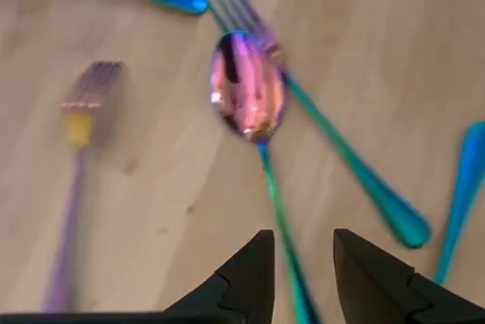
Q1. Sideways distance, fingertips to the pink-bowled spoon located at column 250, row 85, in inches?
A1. 1.0 left

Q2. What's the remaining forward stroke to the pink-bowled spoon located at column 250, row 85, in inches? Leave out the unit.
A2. 4.4

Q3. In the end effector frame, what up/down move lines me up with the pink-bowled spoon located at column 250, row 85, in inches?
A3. 1.8 up

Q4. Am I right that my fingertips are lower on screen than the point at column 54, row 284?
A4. no

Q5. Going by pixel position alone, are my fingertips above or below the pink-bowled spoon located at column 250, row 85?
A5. below

